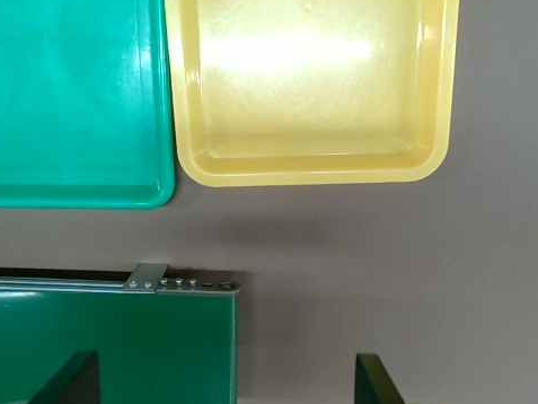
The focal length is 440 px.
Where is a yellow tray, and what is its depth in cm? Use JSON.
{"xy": [314, 40], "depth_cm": 42.6}
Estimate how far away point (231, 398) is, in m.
0.460
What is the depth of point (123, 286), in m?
0.436
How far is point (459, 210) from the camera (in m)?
0.466
